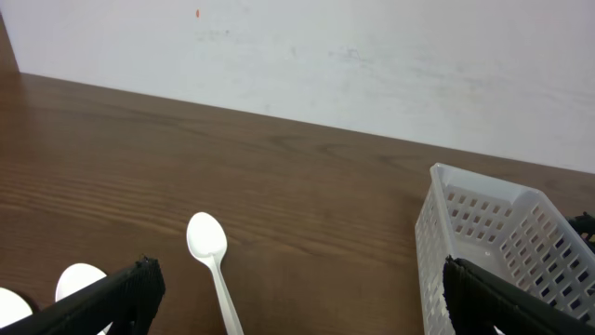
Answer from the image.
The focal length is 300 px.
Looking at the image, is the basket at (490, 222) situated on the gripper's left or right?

right

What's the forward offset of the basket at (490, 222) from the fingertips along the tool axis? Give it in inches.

9.1

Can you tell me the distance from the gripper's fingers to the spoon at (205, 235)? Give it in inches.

9.3

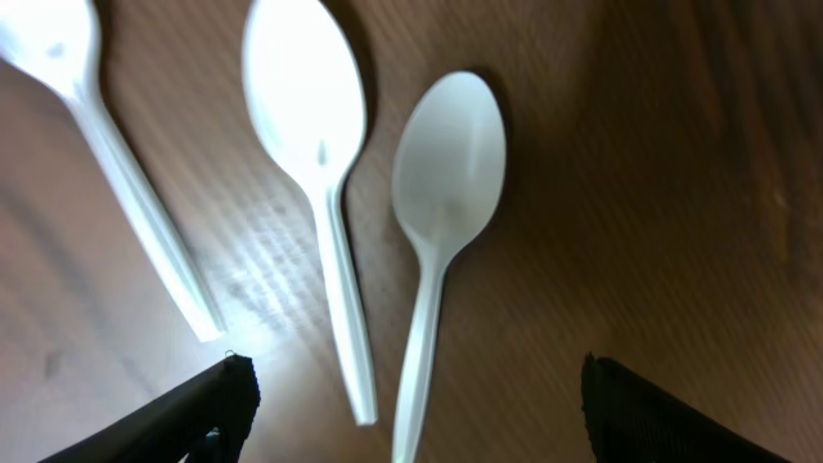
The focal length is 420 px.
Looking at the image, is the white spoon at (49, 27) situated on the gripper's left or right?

left

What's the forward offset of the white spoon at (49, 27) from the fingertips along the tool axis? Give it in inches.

3.2

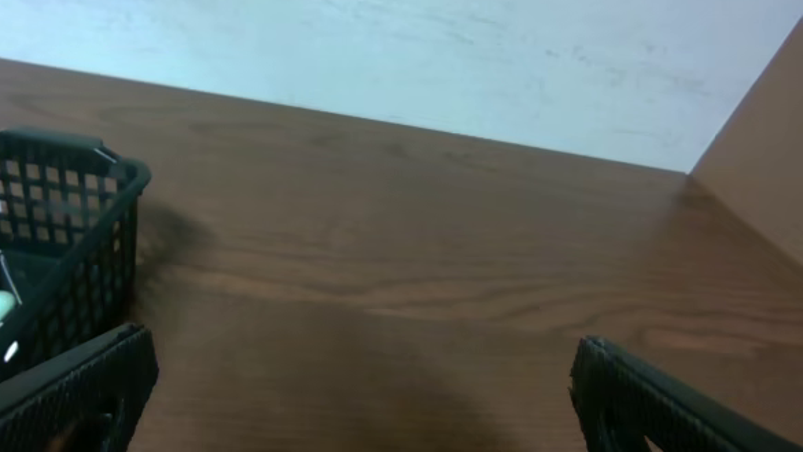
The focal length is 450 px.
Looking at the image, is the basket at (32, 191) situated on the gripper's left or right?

left

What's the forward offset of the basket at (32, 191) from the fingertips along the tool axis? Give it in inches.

7.4

